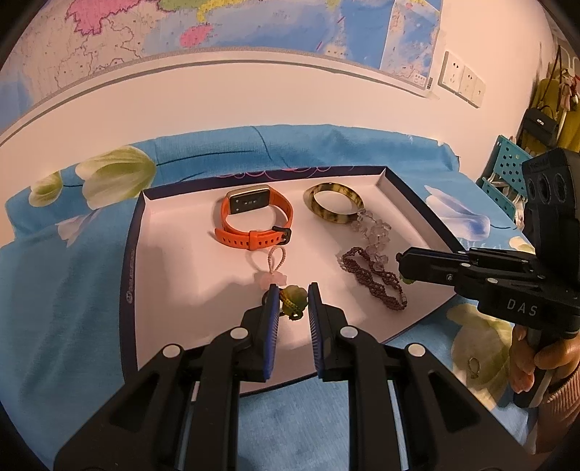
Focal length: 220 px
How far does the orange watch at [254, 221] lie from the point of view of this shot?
From the lens, the orange watch at [254, 221] is about 20.8 cm away.
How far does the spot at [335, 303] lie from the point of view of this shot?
From the lens, the spot at [335, 303] is about 16.3 cm away.
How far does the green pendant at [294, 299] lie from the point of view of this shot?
From the lens, the green pendant at [294, 299] is about 12.0 cm away.
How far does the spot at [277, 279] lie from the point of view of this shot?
From the lens, the spot at [277, 279] is about 16.8 cm away.
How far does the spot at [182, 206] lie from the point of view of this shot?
From the lens, the spot at [182, 206] is about 20.4 cm away.
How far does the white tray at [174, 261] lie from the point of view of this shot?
From the lens, the white tray at [174, 261] is about 16.6 cm away.
